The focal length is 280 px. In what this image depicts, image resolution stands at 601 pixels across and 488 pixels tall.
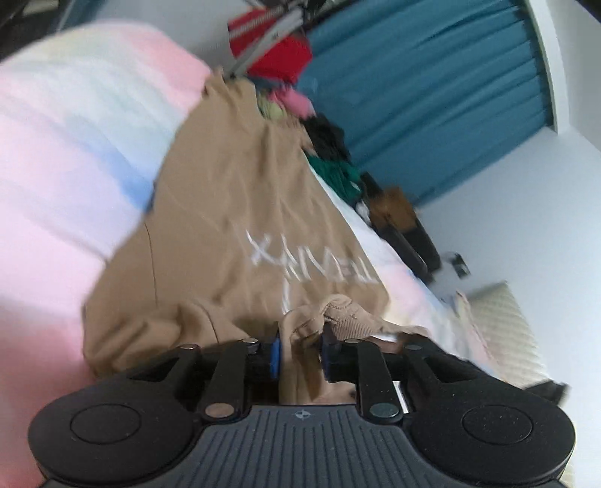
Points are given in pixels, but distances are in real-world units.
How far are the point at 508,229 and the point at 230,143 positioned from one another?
204.3 centimetres

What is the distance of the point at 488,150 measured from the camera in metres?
1.766

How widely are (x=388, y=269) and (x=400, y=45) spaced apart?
4.401 ft

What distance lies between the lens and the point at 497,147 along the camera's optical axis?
174.5cm

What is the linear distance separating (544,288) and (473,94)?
1351mm

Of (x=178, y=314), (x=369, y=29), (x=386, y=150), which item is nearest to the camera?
(x=178, y=314)

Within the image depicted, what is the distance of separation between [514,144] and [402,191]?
1.188 m

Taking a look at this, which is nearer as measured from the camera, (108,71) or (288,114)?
(108,71)

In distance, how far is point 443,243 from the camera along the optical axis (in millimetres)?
1973

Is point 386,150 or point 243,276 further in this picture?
point 386,150

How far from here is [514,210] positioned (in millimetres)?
1632

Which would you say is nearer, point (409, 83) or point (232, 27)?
point (232, 27)

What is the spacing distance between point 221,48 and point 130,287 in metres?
1.521

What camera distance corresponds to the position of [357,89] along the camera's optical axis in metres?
1.384

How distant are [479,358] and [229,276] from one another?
1495 millimetres

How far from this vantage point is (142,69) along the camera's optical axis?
0.823 feet

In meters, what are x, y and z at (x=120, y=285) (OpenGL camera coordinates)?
(-0.106, -0.014, -0.142)

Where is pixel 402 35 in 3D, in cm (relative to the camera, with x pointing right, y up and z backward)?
(55.2, 123.9, -110.4)

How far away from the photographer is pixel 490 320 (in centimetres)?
143.0

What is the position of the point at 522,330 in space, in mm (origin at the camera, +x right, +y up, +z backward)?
(1311, -414, -1267)

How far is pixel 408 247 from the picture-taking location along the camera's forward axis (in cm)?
140.0

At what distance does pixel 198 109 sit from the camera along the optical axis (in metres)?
0.304

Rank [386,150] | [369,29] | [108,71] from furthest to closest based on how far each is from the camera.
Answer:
[386,150] > [369,29] > [108,71]
